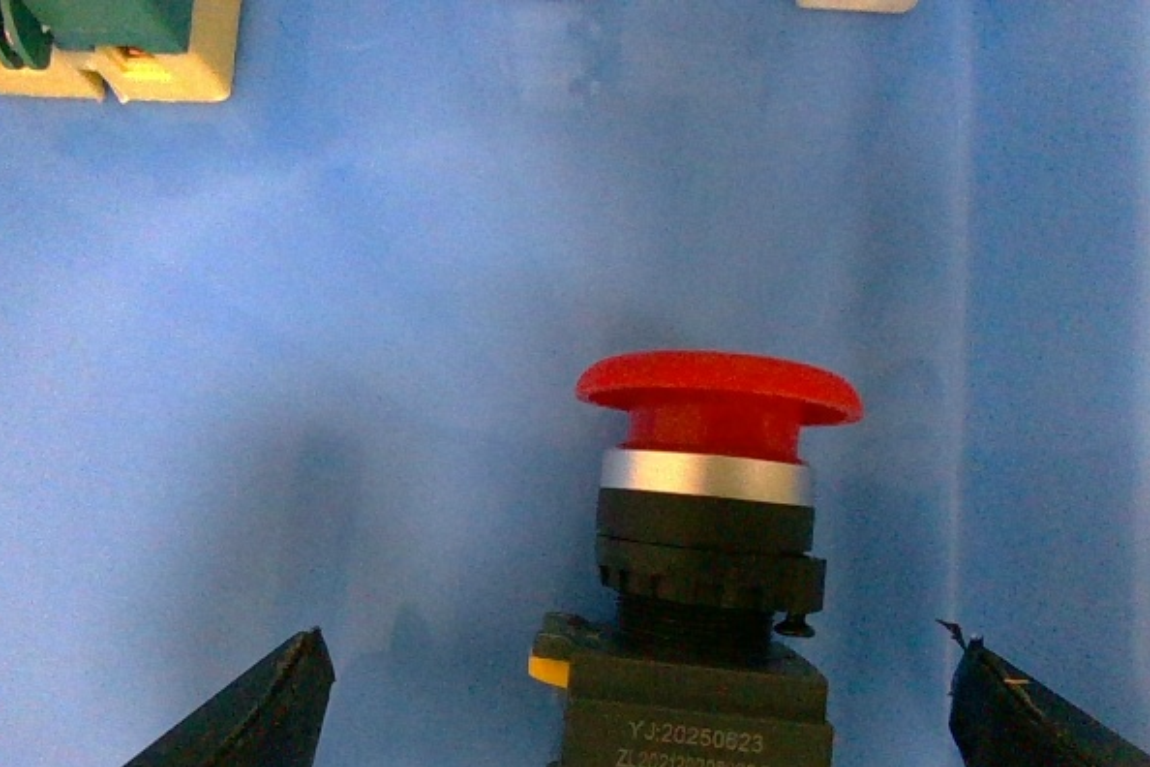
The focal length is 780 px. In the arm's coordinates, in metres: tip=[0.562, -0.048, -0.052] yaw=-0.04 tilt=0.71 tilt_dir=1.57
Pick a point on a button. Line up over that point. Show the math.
Button: pixel (707, 582)
Where the gripper would land: (628, 638)
Gap right in the picture ≈ 0.009 m
Gap up in the picture ≈ 0.006 m
Picture right, in the arm's axes = (cos(yaw), sin(yaw)) = (cos(-0.04), sin(-0.04)) = (0.999, -0.040)
Picture up, in the arm's axes = (-sin(yaw), cos(yaw)) = (0.040, 0.999)
Move = gap right * picture right + gap up * picture up = 0.009 * (0.999, -0.040) + 0.006 * (0.040, 0.999) = (0.009, 0.006) m
Goal = tip + move = (0.562, -0.048) + (0.009, 0.006) = (0.571, -0.042) m
Distance to move = sqrt(0.009^2 + 0.006^2) = 0.011 m
Lined up before the move (within 0.02 m)? 0.011 < 0.02, so yes
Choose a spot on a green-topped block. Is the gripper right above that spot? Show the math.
Green-topped block: pixel (86, 37)
Where the gripper would land: (628, 638)
Gap right in the picture ≈ -0.083 m
Gap up in the picture ≈ 0.088 m
Picture right, in the arm's axes = (cos(yaw), sin(yaw)) = (cos(-0.04), sin(-0.04)) = (0.999, -0.040)
Picture up, in the arm's axes = (-sin(yaw), cos(yaw)) = (0.040, 0.999)
Move = gap right * picture right + gap up * picture up = -0.083 * (0.999, -0.040) + 0.088 * (0.040, 0.999) = (-0.079, 0.091) m
Goal = tip + move = (0.562, -0.048) + (-0.079, 0.091) = (0.483, 0.043) m
Distance to move = sqrt((-0.079)^2 + 0.091^2) = 0.121 m
Lined up (within 0.02 m)? 0.121 >= 0.02, so no
